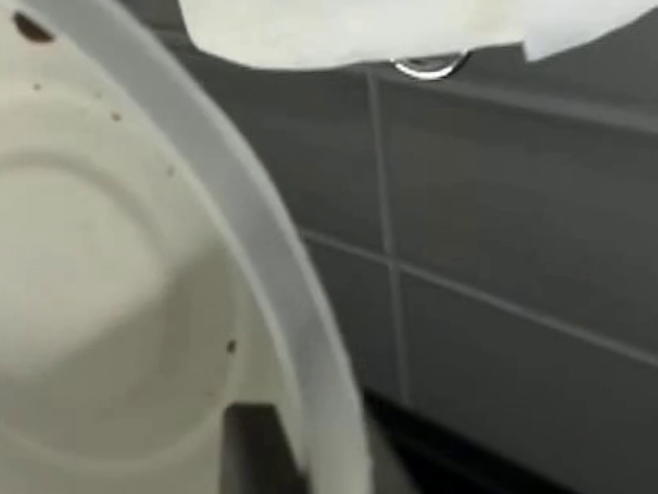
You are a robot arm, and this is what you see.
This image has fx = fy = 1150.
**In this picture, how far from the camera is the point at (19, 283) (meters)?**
0.212

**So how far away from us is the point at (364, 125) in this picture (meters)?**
0.590

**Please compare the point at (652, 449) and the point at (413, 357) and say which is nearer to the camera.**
point at (652, 449)

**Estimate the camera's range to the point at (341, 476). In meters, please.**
0.144

